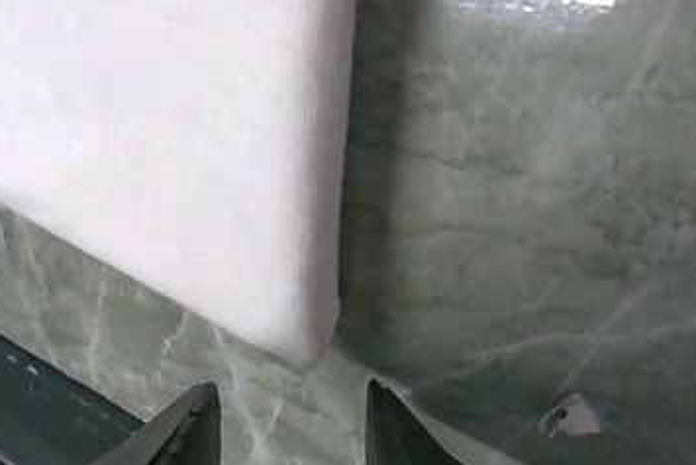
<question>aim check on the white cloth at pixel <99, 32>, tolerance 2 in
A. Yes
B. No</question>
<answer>B.</answer>
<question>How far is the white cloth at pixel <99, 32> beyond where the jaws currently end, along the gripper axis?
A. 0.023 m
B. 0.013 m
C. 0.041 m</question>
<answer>C.</answer>
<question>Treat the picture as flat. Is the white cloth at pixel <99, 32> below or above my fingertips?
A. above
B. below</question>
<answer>A.</answer>
